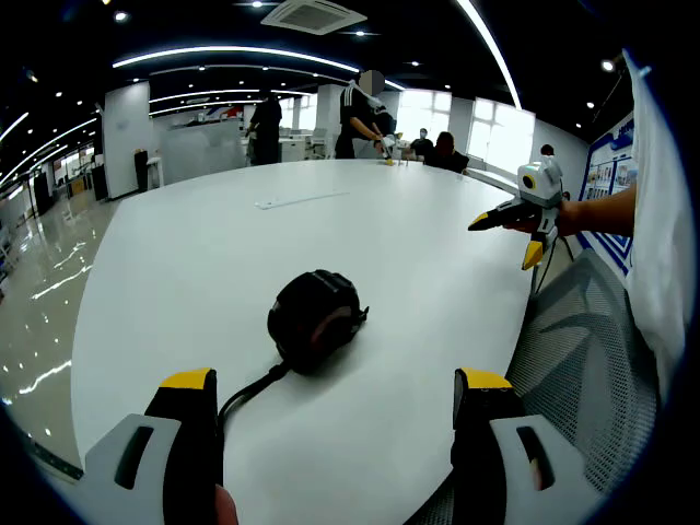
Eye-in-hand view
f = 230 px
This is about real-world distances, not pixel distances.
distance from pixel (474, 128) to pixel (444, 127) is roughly 0.79 metres
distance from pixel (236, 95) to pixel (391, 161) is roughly 6.20 metres
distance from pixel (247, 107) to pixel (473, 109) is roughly 6.02 metres
